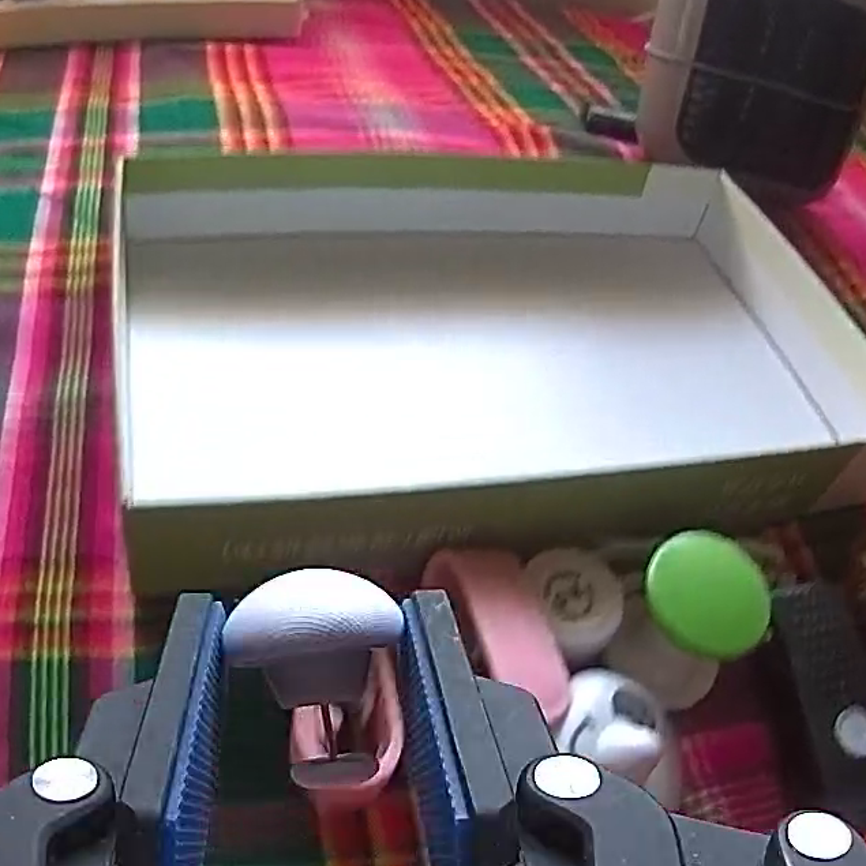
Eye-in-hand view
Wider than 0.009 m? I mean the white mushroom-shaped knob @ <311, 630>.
yes
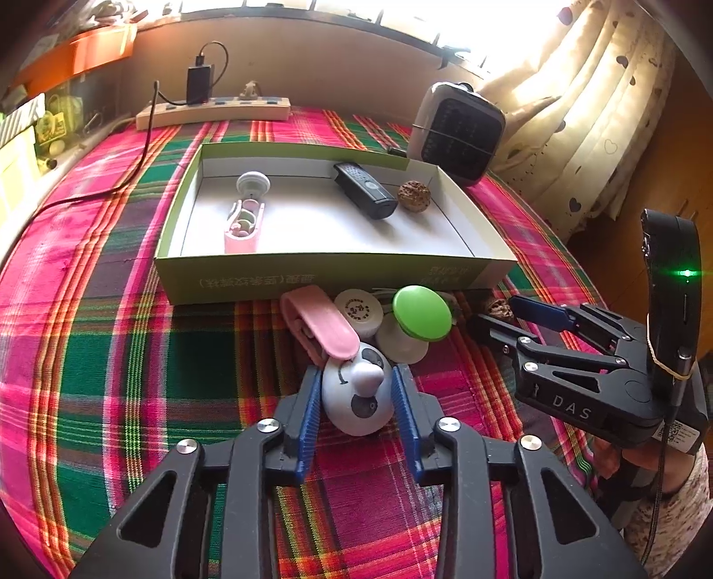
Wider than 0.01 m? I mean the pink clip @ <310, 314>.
yes
